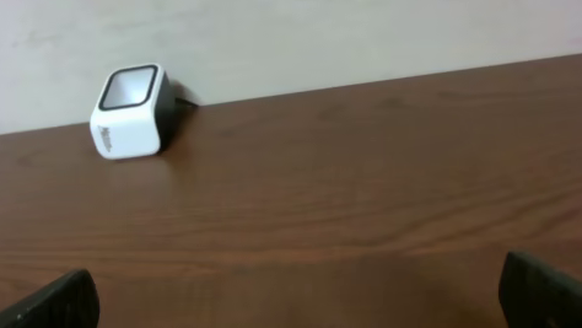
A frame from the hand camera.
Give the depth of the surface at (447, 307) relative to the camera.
about 27.2 cm
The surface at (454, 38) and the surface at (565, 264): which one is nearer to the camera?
the surface at (565, 264)
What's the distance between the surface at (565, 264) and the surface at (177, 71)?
about 53.7 cm
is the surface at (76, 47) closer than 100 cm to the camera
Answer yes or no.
yes
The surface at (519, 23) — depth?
about 55.2 cm
